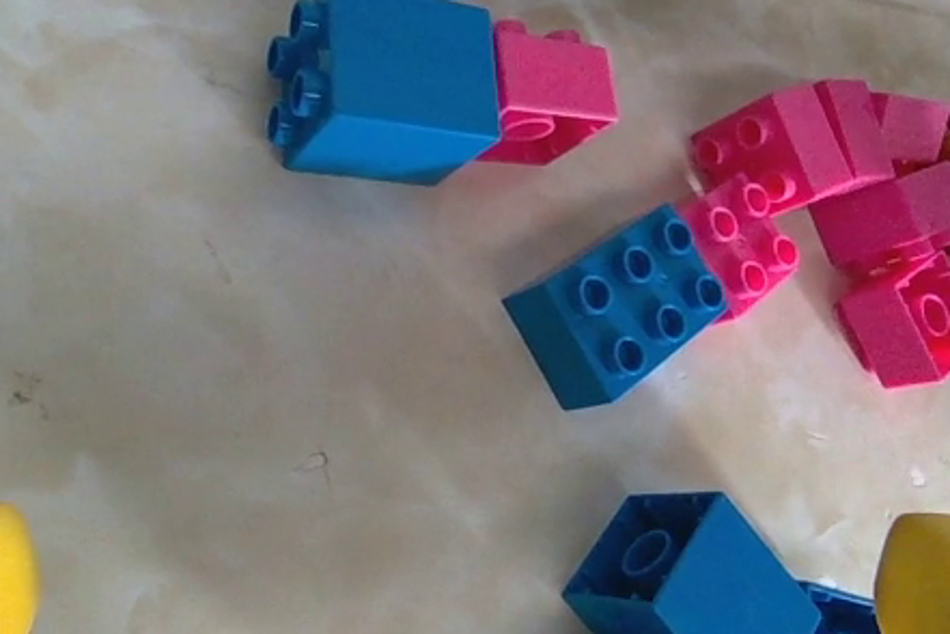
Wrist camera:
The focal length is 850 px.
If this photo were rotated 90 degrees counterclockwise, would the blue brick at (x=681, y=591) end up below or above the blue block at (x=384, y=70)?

above

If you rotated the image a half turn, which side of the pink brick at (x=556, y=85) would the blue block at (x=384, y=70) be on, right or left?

right

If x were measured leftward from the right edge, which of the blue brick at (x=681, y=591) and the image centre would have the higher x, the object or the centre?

the centre

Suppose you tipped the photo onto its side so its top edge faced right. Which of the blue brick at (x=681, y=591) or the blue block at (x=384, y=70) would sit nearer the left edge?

the blue brick

